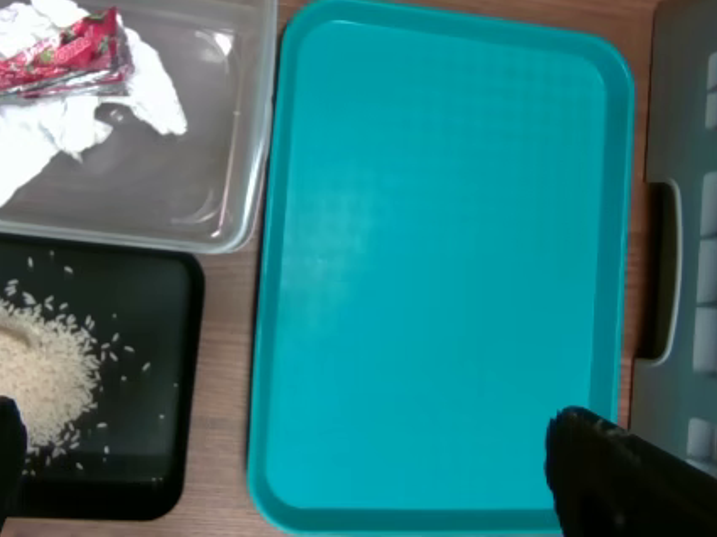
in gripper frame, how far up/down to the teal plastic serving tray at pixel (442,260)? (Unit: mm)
143 down
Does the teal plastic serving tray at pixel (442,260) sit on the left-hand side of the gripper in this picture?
no
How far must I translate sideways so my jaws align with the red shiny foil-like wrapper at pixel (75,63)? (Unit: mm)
143 left
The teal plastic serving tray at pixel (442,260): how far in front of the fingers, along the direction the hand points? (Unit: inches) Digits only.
12.7
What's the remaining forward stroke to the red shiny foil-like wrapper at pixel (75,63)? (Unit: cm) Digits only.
30.5
